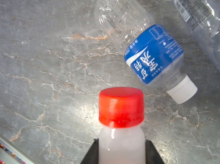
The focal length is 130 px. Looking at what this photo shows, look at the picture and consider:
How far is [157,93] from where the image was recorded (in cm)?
19.4

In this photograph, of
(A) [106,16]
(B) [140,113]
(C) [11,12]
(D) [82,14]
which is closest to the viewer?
(B) [140,113]

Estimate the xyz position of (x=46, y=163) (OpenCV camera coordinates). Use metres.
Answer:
(-0.120, 0.147, 0.268)

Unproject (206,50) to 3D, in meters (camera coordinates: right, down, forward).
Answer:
(0.119, -0.036, 0.145)

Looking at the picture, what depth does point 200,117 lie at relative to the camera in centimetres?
17.5

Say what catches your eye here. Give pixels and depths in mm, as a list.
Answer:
- red-capped bottle [121,109]: 74 mm

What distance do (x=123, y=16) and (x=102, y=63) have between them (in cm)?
9.0

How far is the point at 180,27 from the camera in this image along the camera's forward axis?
0.590ft

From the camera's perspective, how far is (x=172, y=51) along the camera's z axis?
132mm

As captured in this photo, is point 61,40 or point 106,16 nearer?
point 106,16

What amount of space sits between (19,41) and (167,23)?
29.9cm

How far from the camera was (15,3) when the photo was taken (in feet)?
0.96

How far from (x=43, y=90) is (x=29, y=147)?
4.52 inches

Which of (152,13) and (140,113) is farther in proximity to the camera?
(152,13)

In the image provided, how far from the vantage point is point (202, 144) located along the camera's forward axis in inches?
6.88

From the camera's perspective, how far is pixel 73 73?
0.25 meters

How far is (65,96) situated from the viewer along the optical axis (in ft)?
0.83

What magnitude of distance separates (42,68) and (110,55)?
0.15 m
